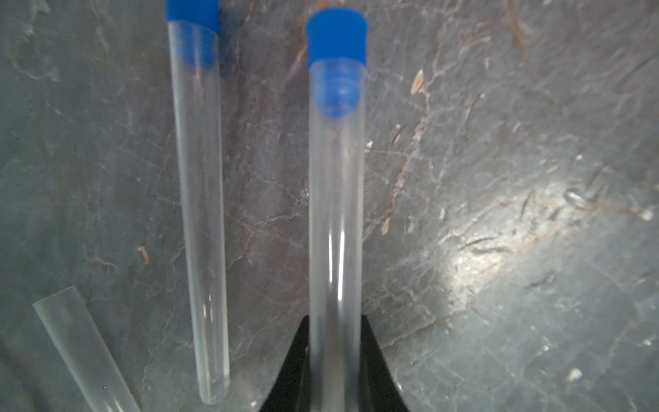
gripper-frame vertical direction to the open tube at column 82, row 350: down
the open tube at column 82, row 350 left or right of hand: left
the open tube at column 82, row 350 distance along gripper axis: 20 millimetres
